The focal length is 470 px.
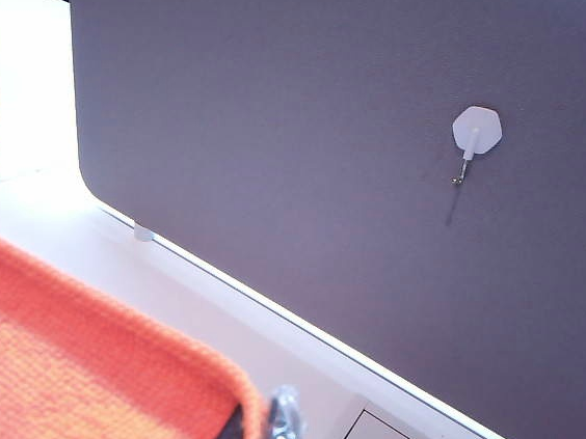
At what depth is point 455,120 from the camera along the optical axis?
0.31m

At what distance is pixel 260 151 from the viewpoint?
412 mm

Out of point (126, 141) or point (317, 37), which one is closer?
point (317, 37)

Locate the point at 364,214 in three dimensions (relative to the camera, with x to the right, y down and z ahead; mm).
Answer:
(57, -4, 377)

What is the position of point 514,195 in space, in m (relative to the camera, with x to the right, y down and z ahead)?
(0.146, -0.016, 0.309)

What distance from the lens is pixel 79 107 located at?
525mm

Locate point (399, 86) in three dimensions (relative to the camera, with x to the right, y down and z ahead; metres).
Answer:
(0.073, -0.091, 0.324)

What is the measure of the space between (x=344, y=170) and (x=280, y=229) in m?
0.09

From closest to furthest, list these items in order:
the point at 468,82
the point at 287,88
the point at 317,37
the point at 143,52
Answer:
the point at 468,82, the point at 317,37, the point at 287,88, the point at 143,52

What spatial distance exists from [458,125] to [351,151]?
0.08 metres

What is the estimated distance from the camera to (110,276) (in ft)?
1.63

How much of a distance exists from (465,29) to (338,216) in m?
0.17

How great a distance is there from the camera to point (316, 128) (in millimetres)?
372

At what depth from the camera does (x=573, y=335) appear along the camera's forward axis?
1.054 ft

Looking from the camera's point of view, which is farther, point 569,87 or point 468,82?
point 468,82

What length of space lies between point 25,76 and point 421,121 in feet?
2.78

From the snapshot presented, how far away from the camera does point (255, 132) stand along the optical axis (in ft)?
1.34

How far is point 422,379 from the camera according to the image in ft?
1.33

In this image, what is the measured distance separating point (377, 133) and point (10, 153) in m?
0.56

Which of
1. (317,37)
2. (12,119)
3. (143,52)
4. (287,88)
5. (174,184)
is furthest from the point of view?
(12,119)

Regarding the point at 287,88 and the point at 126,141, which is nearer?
the point at 287,88

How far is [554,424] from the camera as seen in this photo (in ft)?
1.16

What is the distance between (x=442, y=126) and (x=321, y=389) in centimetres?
24.7
